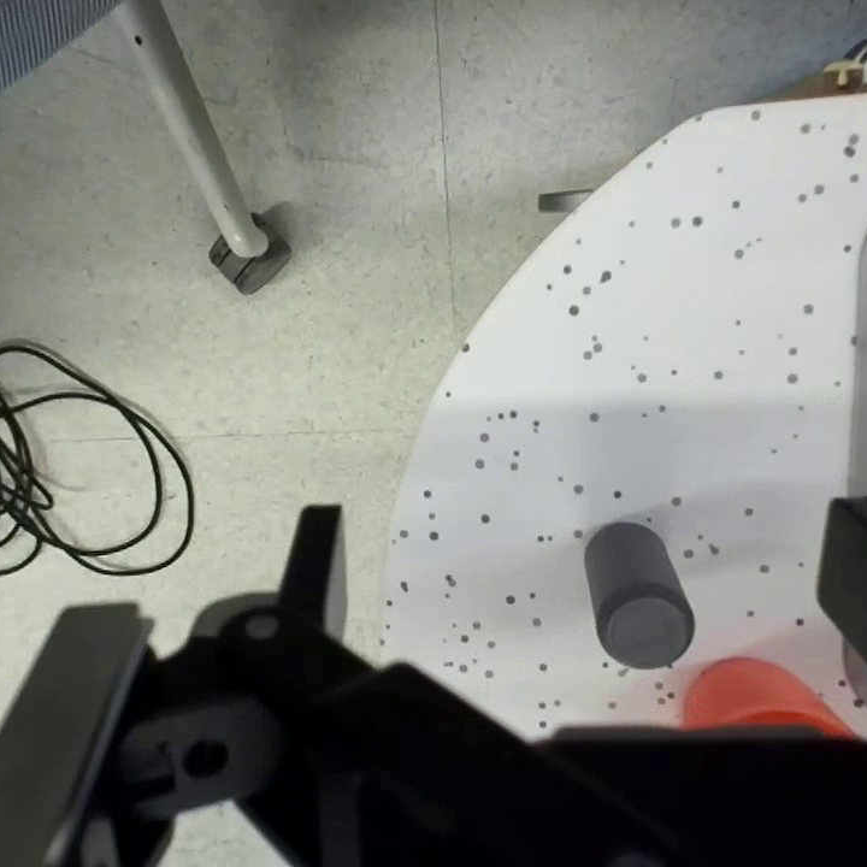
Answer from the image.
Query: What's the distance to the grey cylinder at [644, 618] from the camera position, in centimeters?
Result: Maybe 25.2 cm.
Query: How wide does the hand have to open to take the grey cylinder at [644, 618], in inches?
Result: About 1.0 in across.
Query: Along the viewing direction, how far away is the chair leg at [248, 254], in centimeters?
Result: The camera is 79.1 cm from the chair leg at [248, 254].
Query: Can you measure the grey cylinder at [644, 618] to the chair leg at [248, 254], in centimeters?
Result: About 62.3 cm apart.
